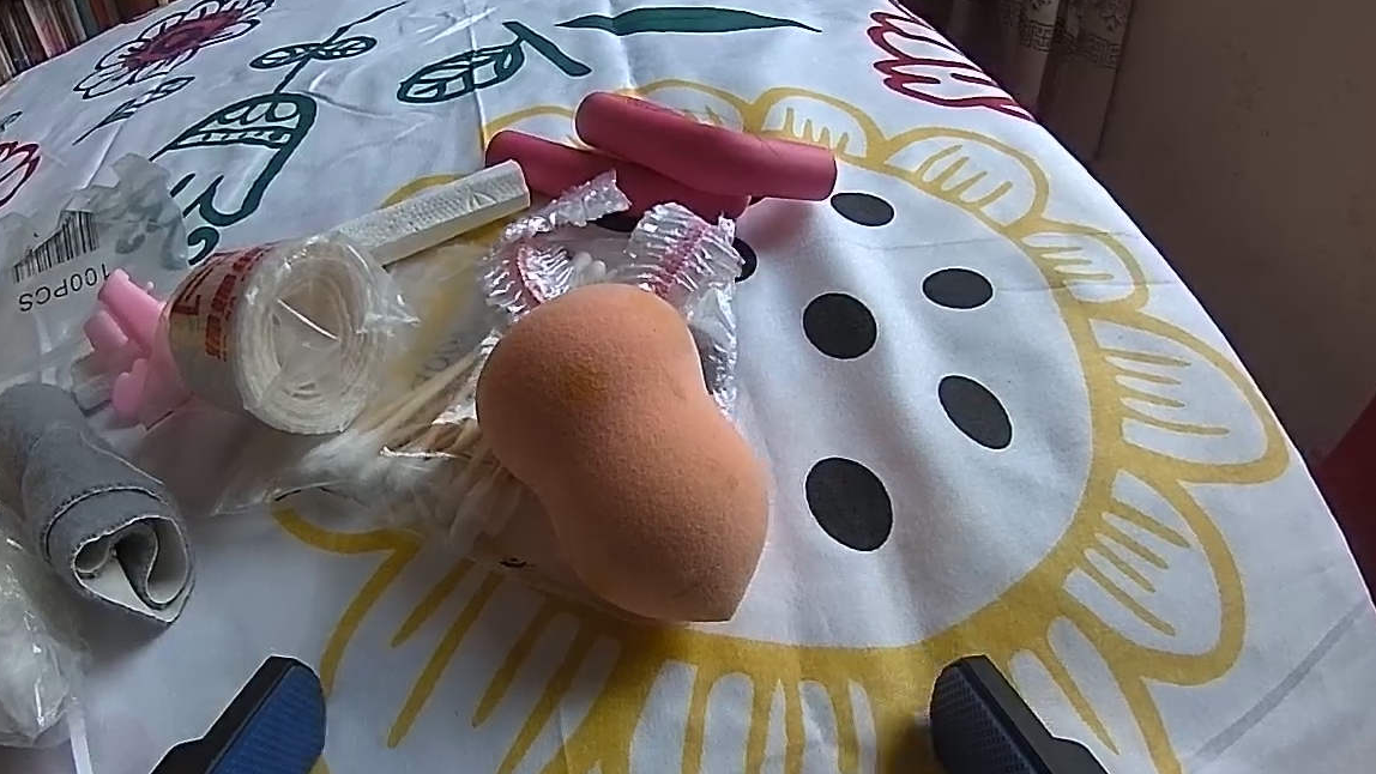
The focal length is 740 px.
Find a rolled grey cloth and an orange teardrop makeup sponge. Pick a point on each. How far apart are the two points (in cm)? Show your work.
Rolled grey cloth: at (86, 503), depth ≈ 10.6 cm
Orange teardrop makeup sponge: at (615, 454), depth ≈ 10.6 cm
Gap across the image ≈ 9.6 cm
Depth gap = 10.6 - 10.6 = 0.0 cm
Straight-line distance = √(gap across the image² + depth gap²) = √(9.6² + 0.0²) = 9.6 cm
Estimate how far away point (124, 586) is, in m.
0.112
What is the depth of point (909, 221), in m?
0.191
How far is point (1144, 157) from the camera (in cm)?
93.6
